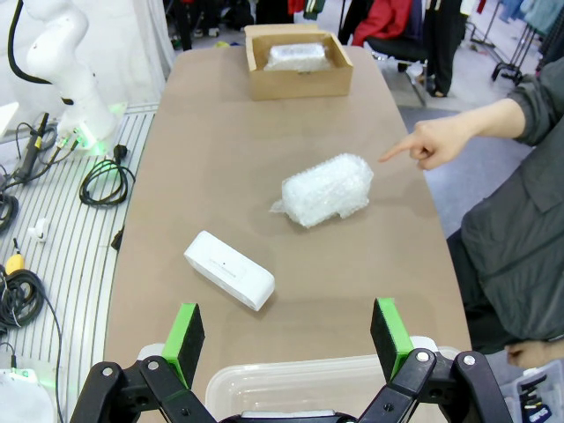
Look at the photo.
<question>If I'm looking through this camera, how far away is pixel column 294, row 365 (cm)? Round it. Say it as you would aloud.</question>
<answer>thirty-five centimetres</answer>
<question>how about pixel column 435, row 18, is it farther than 100 centimetres from the camera
True or false?</question>
<answer>true</answer>
<question>So how far away from us is pixel column 64, row 311 in this picture (cm)? Round it. Say it as you would aloud.</question>
<answer>fifty-nine centimetres</answer>
<question>How distant is pixel column 349, row 72 from pixel column 497, row 181 (cm)? Round it. Say it as you would aloud.</question>
<answer>one hundred seventy-eight centimetres</answer>
<question>For the log: distance between pixel column 64, row 311 and pixel column 439, row 20 (cm)? Round it. Say it as you would aloud.</question>
<answer>two hundred fifty-eight centimetres</answer>
<question>What's the depth of pixel column 82, row 99 in this frame (cm)? Round it. Say it as you would aloud.</question>
<answer>seventy-one centimetres</answer>
